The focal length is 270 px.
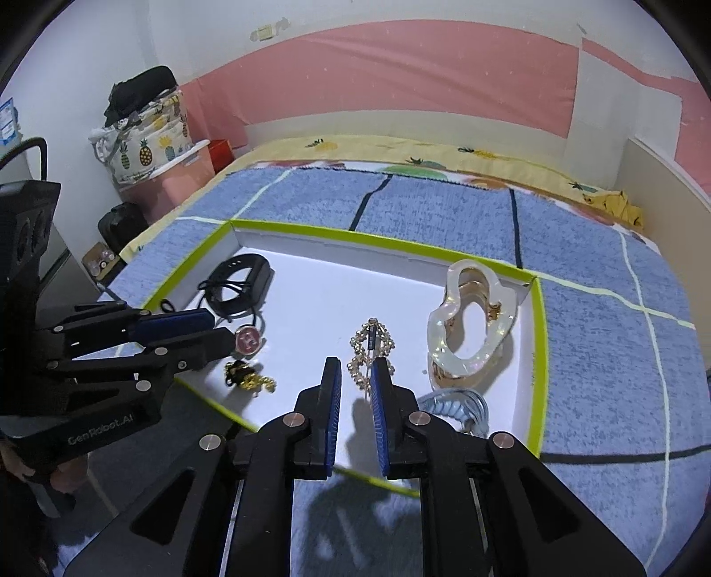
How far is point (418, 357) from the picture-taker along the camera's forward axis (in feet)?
0.546

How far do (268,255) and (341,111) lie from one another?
124.8 centimetres

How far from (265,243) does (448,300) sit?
0.178 meters

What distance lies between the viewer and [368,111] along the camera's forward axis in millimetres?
1085

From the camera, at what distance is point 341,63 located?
0.923 metres

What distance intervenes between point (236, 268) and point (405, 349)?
0.161 metres

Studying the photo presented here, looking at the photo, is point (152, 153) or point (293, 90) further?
point (293, 90)

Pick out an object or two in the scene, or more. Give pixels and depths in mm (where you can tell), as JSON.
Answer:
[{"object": "bed", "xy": [444, 151], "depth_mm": 1041}, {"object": "clear blue coil tie", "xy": [458, 409]}, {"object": "gold hairpin", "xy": [372, 351]}]

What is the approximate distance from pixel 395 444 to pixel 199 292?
227mm

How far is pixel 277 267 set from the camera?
23.6 cm

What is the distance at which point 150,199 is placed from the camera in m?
1.043

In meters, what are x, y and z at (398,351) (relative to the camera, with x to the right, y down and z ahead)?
(0.028, 0.034, 0.171)

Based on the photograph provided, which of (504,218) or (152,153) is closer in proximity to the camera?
(504,218)

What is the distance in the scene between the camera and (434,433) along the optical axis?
0.071 m

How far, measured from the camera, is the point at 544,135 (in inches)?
32.00

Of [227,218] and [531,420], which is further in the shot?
[227,218]

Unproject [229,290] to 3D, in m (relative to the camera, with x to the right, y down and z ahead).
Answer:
(-0.106, -0.006, 0.216)

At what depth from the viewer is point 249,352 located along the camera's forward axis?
0.173m
